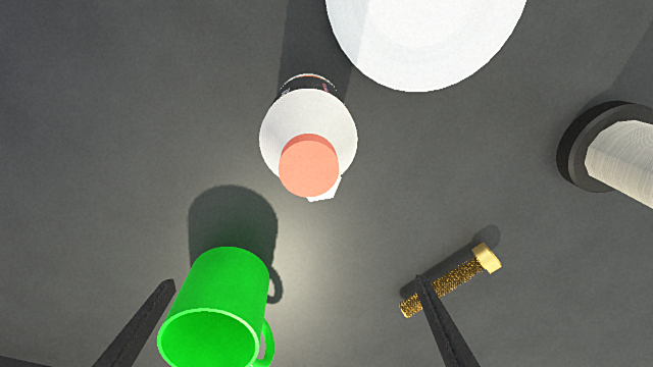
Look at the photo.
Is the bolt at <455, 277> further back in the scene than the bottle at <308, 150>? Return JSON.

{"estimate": true}

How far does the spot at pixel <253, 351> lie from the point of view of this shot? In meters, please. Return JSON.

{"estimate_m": 0.309}

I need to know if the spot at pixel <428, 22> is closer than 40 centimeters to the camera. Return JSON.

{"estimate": true}

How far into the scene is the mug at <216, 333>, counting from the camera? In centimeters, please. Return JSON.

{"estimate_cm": 35.2}

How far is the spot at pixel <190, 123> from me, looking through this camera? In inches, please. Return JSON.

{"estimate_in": 11.8}

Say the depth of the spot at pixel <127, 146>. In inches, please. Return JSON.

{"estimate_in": 12.0}

